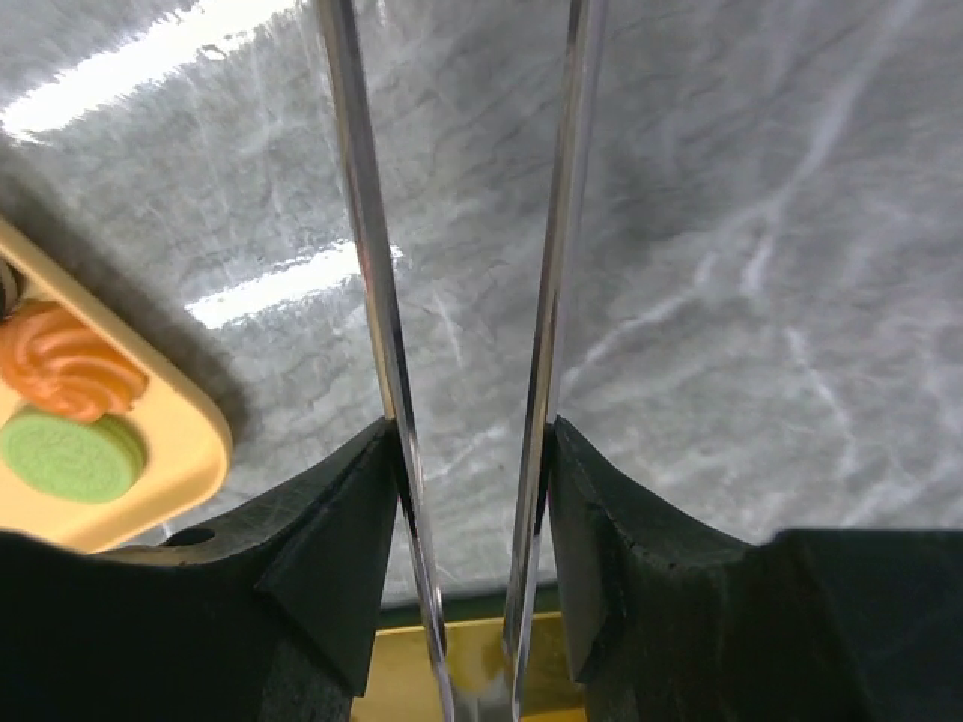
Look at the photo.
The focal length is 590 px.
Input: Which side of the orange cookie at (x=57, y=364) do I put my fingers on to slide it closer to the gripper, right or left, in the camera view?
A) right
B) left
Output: B
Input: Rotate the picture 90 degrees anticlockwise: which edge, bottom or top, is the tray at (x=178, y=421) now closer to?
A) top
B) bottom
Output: B
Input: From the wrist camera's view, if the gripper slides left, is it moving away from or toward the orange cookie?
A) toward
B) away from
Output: A
